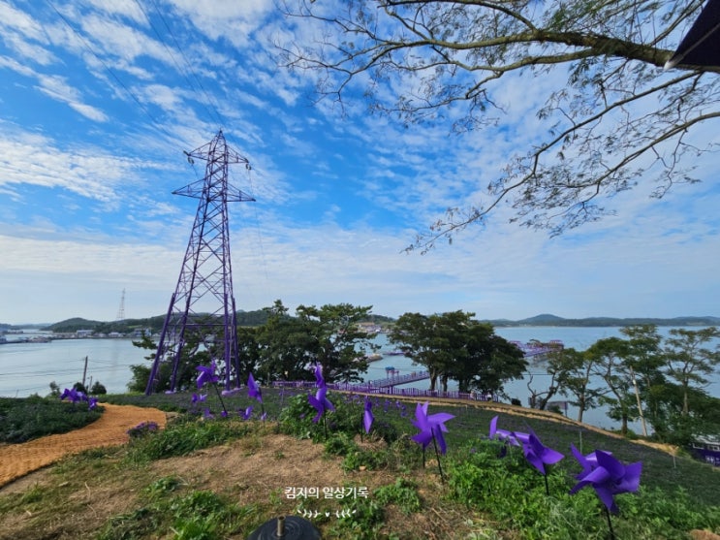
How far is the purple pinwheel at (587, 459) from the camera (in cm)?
144.1
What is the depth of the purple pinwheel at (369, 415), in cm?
286.9
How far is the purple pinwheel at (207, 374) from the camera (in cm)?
411.3
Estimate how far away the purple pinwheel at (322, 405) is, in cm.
304.4
